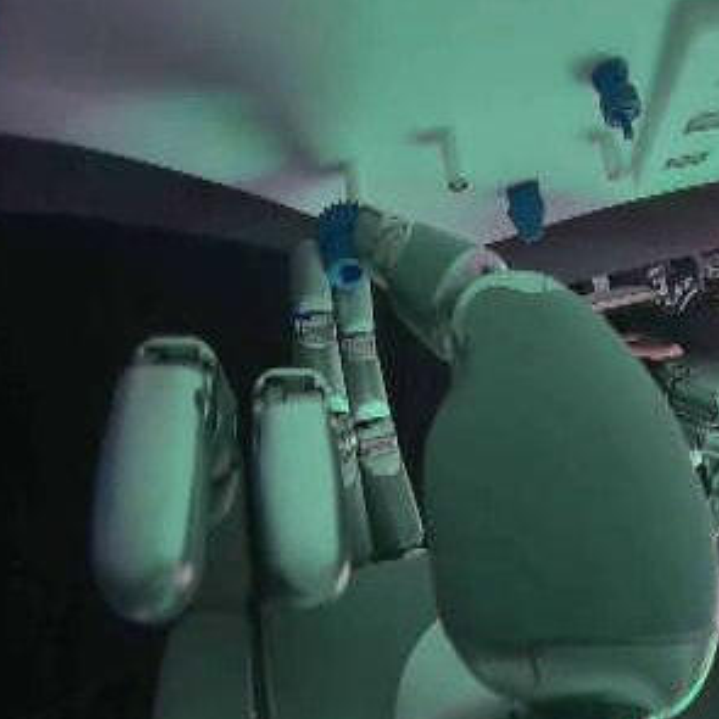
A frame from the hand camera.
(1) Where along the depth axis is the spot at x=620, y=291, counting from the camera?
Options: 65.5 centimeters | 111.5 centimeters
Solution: 111.5 centimeters
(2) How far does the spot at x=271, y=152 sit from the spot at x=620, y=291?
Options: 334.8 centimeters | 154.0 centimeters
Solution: 154.0 centimeters
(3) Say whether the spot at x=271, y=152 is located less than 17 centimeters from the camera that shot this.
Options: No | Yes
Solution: Yes
